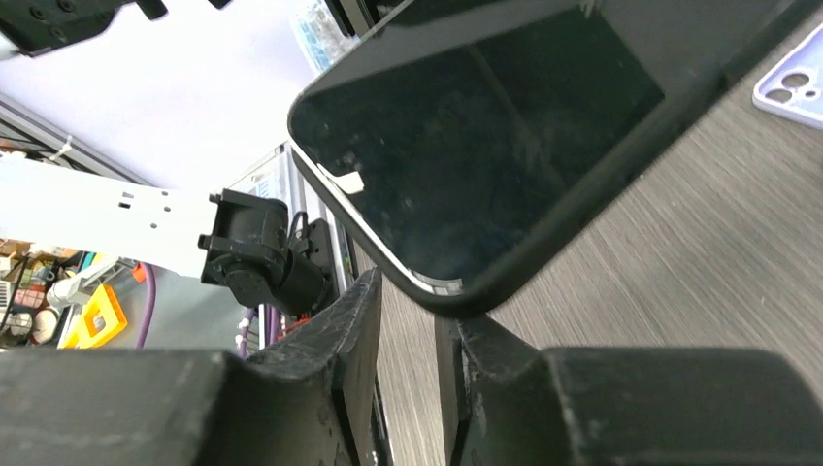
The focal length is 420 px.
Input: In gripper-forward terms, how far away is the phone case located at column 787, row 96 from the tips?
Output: 21.2 cm.
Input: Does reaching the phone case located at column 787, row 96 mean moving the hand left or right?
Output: Right.
